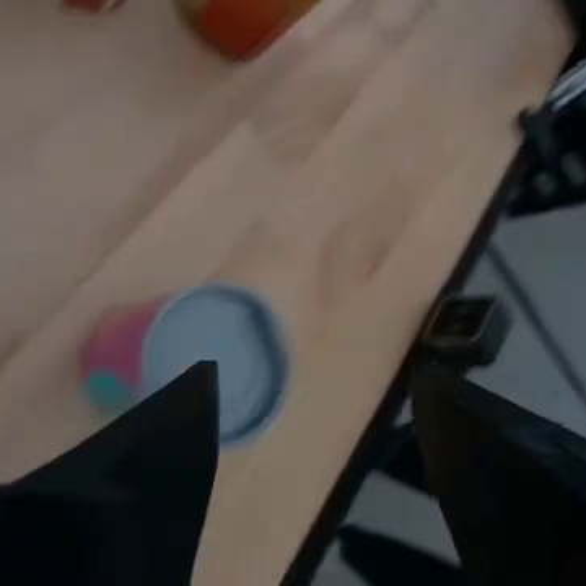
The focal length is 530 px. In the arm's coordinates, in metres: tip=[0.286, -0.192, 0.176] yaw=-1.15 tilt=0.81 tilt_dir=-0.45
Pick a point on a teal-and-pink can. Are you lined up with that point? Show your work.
Teal-and-pink can: pixel (212, 323)
Going straight down, the gripper lands at: (63, 380)
Error right in the image ≈ 0.031 m
Error up in the image ≈ 0.022 m
Image right, in the arm's axes = (cos(yaw), sin(yaw)) = (cos(-1.15), sin(-1.15)) = (0.408, -0.913)
Image up, in the arm's axes = (-sin(yaw), cos(yaw)) = (0.913, 0.408)
Move = error right × image right + error up × image up = 0.031 × (0.408, -0.913) + 0.022 × (0.913, 0.408) = (0.033, -0.019) m
Goal = tip + move = (0.286, -0.192) + (0.033, -0.019) = (0.319, -0.211) m
Distance to move = √(0.033² + (-0.019)²) = 0.038 m
Lined up (within 0.02 m)? 0.038 ≥ 0.02, so no
